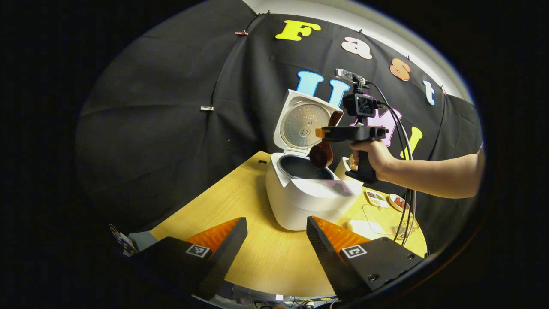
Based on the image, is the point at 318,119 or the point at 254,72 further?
the point at 254,72

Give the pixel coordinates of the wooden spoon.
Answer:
(321,153)

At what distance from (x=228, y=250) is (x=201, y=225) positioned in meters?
0.272

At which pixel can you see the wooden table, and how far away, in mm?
(239, 201), 407 mm

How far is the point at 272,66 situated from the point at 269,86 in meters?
0.170

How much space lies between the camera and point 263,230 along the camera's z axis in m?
0.324

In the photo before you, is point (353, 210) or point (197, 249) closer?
point (197, 249)

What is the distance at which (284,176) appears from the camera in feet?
1.240

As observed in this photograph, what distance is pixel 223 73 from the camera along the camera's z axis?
0.687 metres

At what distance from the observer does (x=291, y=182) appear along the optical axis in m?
0.287

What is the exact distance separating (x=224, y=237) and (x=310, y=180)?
23.9 centimetres

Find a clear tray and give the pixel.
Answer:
(379, 216)

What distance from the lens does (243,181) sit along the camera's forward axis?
520mm

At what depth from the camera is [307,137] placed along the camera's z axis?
51.4cm

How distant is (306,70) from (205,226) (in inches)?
38.07

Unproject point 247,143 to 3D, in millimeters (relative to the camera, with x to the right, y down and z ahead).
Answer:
(-181, -103, 888)

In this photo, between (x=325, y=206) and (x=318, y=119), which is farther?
(x=318, y=119)

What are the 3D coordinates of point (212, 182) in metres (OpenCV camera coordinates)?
(-0.497, 0.227, 0.986)

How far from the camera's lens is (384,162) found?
0.652ft

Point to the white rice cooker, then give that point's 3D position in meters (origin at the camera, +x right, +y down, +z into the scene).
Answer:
[309,195], at (0.069, 0.089, 0.263)

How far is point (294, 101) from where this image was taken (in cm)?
40.9
